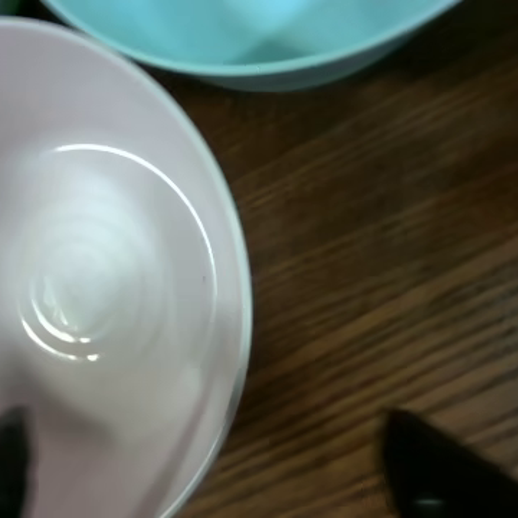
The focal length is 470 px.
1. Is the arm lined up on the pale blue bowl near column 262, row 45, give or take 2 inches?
No
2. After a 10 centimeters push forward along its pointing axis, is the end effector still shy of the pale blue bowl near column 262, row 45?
No
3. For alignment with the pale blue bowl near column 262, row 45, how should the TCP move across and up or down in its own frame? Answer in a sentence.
To center the pale blue bowl near column 262, row 45 on the tool axis, the gripper moves 0.5 inches right and 2.8 inches up.
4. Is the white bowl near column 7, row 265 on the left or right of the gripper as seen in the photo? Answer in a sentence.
Relative to the gripper, the white bowl near column 7, row 265 is on the left.
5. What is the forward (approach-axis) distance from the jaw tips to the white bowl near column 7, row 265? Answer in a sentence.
The approach depth from the fingertips to the white bowl near column 7, row 265 is about 2.4 inches.
